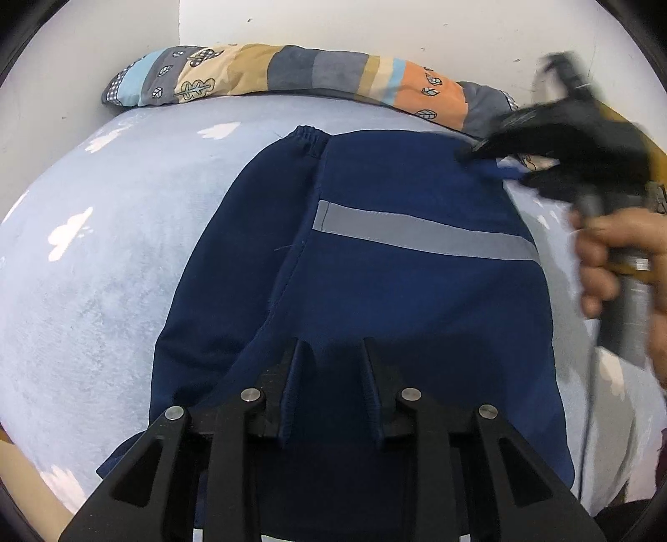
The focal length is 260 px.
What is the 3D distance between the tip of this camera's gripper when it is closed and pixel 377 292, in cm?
3.8

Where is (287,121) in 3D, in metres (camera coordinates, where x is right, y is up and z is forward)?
(-0.077, 0.279, 0.386)

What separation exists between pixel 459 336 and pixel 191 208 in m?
0.26

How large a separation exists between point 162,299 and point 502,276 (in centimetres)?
24.8

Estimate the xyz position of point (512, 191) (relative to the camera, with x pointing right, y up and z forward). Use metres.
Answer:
(0.315, 0.153, 0.345)

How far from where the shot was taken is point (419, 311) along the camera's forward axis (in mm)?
134

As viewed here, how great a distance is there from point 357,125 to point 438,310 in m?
0.40

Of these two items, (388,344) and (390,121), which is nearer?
(388,344)

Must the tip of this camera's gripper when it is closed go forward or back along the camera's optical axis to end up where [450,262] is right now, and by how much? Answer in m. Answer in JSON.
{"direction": "forward", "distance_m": 0.022}

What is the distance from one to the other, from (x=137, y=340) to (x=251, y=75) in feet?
2.04

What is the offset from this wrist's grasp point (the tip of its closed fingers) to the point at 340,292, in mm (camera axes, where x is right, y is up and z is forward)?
(5, 28, 5)

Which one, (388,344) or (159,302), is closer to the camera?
(388,344)

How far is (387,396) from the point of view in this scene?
76 mm

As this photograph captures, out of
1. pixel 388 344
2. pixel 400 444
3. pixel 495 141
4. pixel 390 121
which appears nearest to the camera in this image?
pixel 400 444

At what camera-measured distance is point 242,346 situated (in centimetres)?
11.8

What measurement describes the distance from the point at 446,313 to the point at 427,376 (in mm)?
39

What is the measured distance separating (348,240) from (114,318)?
0.620 feet

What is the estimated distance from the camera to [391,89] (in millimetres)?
447

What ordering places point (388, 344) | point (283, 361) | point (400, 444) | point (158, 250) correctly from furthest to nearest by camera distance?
point (158, 250) > point (388, 344) > point (283, 361) > point (400, 444)

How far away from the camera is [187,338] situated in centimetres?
11.3

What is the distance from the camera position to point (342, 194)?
0.563 feet

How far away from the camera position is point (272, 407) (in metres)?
0.07

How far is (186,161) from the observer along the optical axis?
28.5cm

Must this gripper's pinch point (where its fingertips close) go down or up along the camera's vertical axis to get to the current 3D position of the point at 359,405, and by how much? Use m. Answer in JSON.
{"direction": "down", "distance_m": 0.023}

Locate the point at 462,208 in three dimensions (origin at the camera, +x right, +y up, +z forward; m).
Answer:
(0.106, 0.057, 0.181)

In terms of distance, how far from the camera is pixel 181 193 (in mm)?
241

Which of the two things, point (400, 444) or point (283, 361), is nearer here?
point (400, 444)
